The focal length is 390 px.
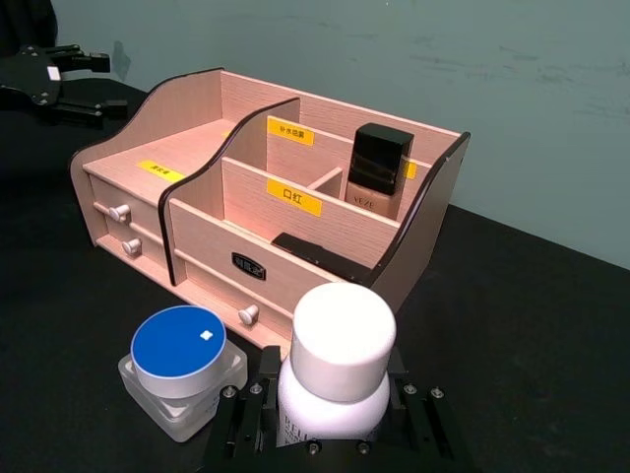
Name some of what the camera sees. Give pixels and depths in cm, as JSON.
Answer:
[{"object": "tiered storage box", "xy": [198, 241], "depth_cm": 28.7}, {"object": "white-capped bottle", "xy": [340, 361], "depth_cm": 11.4}]

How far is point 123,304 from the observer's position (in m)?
0.316

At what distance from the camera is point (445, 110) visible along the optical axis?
467mm

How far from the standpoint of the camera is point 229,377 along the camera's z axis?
235mm

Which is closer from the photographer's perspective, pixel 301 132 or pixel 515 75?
pixel 301 132

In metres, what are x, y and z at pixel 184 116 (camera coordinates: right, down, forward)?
(-0.134, -0.126, 0.406)

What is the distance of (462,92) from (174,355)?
0.413 metres

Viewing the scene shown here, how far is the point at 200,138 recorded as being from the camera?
400mm

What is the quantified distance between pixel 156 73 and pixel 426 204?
681 mm

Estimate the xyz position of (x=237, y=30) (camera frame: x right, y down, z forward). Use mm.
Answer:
(-114, -317, 590)

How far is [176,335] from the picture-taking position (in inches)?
9.01

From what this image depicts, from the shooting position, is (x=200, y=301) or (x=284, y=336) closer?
(x=284, y=336)

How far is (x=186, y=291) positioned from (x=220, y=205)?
79 millimetres

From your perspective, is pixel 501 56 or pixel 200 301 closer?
pixel 200 301

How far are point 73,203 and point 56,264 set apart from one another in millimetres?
111

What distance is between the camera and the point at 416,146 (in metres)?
0.337

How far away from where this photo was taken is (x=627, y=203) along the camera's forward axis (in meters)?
0.404

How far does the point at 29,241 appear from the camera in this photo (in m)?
0.372
